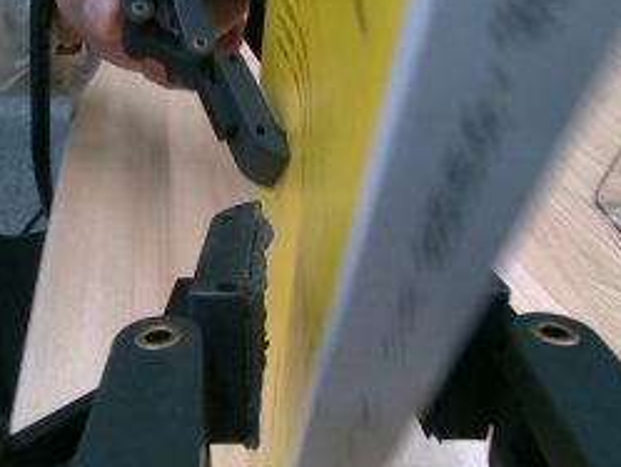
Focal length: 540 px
I wonder if the spot at [213, 103] is further away from the camera than the spot at [76, 168].
A) Yes
B) No
B
How far away from the viewer does the spot at [96, 350] sit?
A) 21.8 centimeters
B) 44.8 centimeters
A
Find the depth of the spot at [120, 395].
A) 6.1 centimeters
B) 3.6 centimeters
A
How far away from the viewer does the spot at [544, 273] sit?
A) 59.2 centimeters
B) 28.9 centimeters
B
What's the depth to the spot at [253, 425]?
A) 8.2 centimeters
B) 15.9 centimeters
C) 31.0 centimeters
D) 60.3 centimeters
A
Compute the depth of the spot at [609, 171] in camera coordinates.
A) 33.0 centimeters
B) 15.3 centimeters
A
